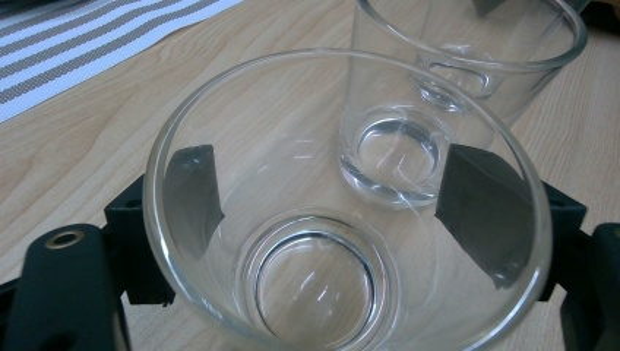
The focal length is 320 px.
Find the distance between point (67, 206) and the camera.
Around 5.7 inches.
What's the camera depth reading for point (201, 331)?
Around 4.7 inches.
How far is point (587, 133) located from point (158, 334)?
Around 10.4 inches.
